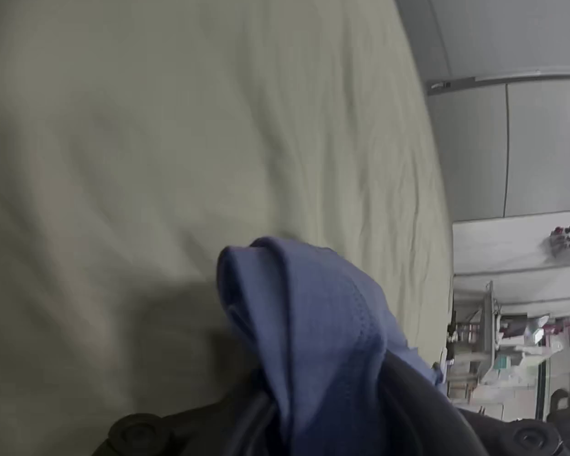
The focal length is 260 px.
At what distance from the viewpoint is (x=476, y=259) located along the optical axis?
212.8 centimetres

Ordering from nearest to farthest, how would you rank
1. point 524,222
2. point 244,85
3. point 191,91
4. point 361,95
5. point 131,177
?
point 131,177 → point 191,91 → point 244,85 → point 361,95 → point 524,222

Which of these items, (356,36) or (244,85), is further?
(356,36)

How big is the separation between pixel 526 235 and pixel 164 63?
3068 millimetres

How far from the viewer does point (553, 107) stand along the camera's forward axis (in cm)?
79.7

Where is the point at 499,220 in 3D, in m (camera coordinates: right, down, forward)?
(2.307, -0.070, 2.149)

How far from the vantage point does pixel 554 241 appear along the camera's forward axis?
60.49 inches

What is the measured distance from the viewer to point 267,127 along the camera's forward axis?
0.176 metres

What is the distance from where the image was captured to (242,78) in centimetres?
15.6

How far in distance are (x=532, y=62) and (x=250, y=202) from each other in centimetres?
161.6

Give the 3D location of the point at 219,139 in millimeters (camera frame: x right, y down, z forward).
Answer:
(-39, -51, 144)

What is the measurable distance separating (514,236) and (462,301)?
913 millimetres

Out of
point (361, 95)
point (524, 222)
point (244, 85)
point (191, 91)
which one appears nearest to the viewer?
point (191, 91)

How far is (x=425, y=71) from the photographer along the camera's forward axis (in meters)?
1.077

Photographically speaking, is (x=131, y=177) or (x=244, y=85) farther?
(x=244, y=85)

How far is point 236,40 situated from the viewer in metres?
0.149

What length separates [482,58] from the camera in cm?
86.4

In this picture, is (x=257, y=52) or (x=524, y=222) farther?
(x=524, y=222)

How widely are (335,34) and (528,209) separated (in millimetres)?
2159

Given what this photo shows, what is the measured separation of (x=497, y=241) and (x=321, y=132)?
2823 millimetres

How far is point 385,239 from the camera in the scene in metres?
0.338

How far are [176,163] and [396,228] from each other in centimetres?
34.7

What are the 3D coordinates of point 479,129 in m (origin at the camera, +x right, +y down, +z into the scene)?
(1.127, -0.602, 1.166)
